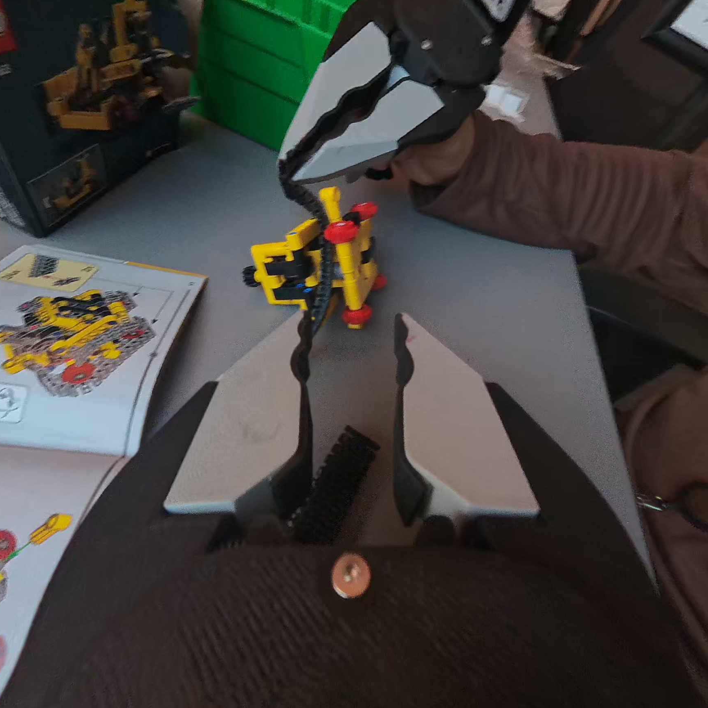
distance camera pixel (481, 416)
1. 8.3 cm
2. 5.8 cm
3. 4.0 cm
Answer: 1
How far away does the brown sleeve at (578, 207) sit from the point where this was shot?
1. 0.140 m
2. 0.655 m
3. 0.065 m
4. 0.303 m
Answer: 4
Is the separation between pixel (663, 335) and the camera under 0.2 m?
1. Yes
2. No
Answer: 2
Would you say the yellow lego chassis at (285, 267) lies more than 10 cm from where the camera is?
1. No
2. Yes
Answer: 2
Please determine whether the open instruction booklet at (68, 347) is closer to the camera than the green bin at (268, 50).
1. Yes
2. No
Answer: 1
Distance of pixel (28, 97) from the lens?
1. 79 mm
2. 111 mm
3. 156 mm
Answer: 3
